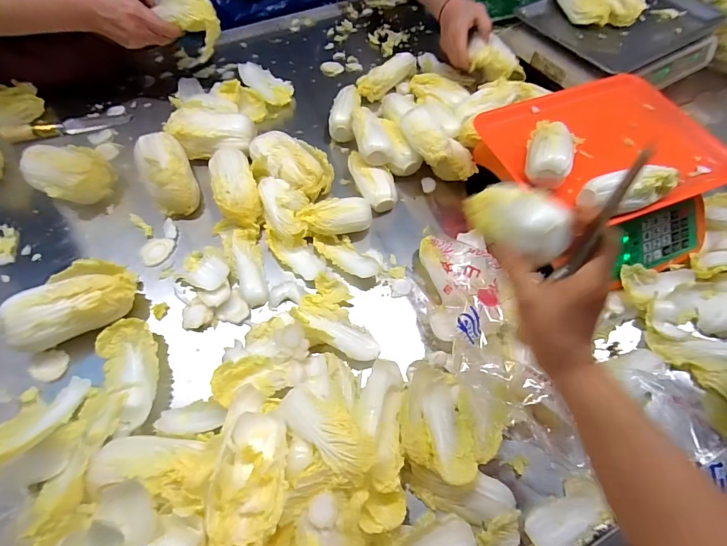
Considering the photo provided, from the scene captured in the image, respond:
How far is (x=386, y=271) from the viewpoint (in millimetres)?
566

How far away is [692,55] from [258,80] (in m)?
0.800

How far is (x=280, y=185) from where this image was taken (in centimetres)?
58.3

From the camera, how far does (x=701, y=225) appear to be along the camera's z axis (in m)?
0.542

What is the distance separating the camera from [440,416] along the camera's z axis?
458 millimetres

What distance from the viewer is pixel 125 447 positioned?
0.398 m

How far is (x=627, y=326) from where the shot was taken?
536mm

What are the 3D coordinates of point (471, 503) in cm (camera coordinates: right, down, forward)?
(11.3, 24.3, 41.1)

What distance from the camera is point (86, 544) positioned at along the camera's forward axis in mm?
324

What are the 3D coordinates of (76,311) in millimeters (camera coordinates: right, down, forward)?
(-350, 47, 476)

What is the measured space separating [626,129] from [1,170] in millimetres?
1003

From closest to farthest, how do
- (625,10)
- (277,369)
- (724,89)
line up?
(277,369)
(625,10)
(724,89)

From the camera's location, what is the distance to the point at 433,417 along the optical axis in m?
0.454

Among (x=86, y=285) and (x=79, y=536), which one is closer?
(x=79, y=536)

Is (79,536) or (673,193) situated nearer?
(79,536)

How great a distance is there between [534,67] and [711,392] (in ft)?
1.926

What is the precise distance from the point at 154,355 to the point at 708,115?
1.123 m

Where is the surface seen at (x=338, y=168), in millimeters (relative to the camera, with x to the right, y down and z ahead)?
(-46, -190, 712)

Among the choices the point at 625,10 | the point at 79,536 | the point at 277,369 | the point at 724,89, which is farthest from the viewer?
the point at 724,89

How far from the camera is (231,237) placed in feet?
1.881

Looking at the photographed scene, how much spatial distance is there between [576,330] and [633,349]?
290 mm

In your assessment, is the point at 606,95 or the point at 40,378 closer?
the point at 40,378

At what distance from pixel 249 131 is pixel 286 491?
0.526 meters
